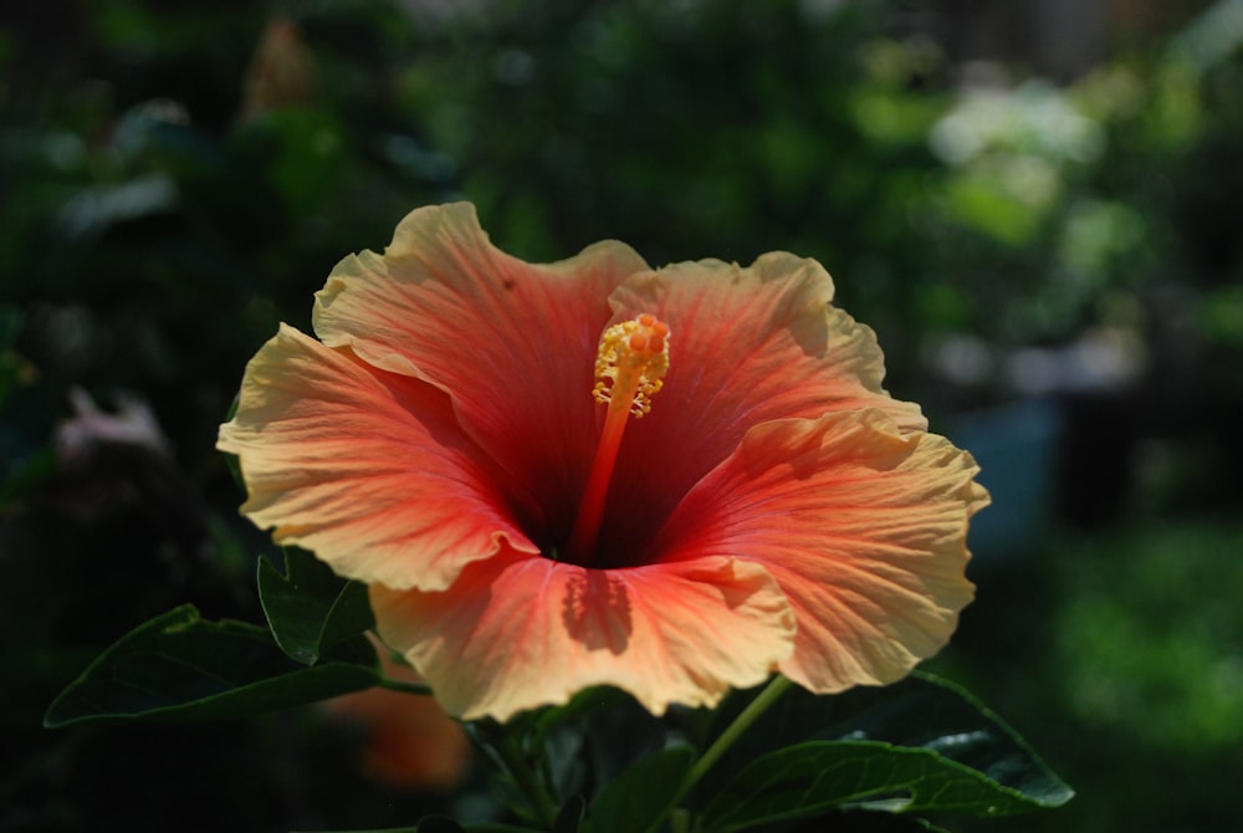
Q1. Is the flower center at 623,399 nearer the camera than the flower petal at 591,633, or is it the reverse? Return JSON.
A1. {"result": "flower petal"}

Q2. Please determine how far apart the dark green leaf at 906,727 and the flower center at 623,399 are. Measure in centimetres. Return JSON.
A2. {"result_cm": 9.0}

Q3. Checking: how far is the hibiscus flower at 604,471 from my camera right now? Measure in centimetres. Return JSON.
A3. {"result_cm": 39.9}

